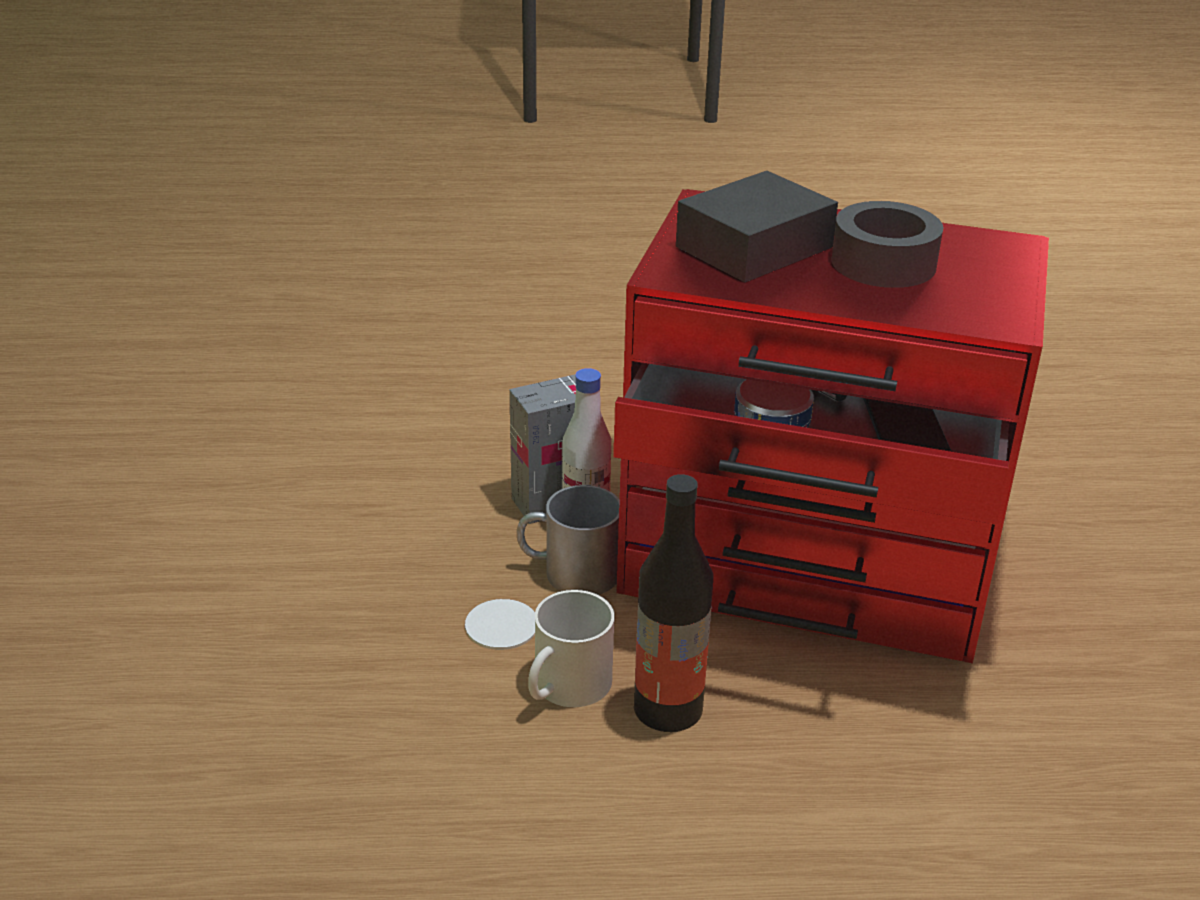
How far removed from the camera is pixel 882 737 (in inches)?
60.33

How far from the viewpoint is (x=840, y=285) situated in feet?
4.917

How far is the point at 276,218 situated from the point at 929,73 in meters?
1.578

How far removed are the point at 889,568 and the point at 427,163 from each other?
5.076ft

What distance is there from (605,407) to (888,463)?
2.326 ft

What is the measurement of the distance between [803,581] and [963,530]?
196 mm

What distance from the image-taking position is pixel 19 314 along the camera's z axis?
2266mm

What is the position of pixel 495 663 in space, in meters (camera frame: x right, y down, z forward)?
(-0.118, 0.242, 1.617)

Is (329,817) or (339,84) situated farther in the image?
(339,84)

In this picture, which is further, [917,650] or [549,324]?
[549,324]

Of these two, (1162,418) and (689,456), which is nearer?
(689,456)

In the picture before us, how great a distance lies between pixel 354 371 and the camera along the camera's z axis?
214.0 centimetres

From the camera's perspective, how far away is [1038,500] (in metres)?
1.898

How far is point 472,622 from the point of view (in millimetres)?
1669

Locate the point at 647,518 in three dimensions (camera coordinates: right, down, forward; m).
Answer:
(0.054, 0.078, 1.634)

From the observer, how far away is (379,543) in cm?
179.6

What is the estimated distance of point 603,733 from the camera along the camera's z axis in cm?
153.0
